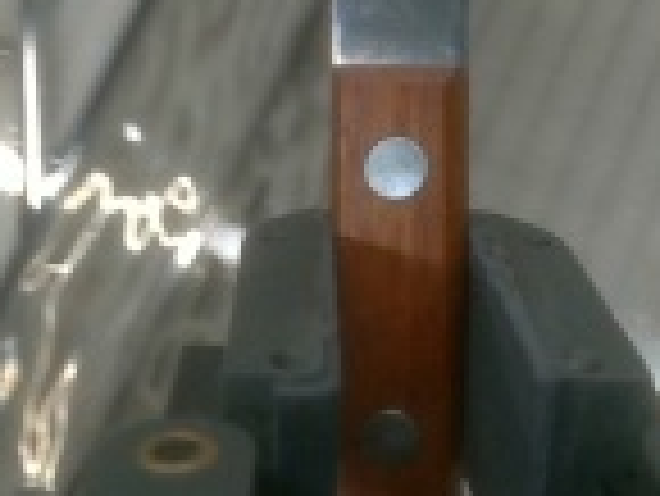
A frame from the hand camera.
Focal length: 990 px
Give me the direct distance from the point at [452, 284] to the point at [75, 61]. Use cm. A rough figure will do. Number only.
19
Give me the direct distance from the point at [393, 384] to the point at [6, 43]. Use cm. A rough figure will do. Number only.
20
Give me the direct distance from the point at [384, 457] to the point at [357, 348]. Use cm. A rough figure will do. Number only.
1
Work out how far the point at [357, 348] is from the camera's viewpoint. Use cm. A rough figure will do. Number only.
9
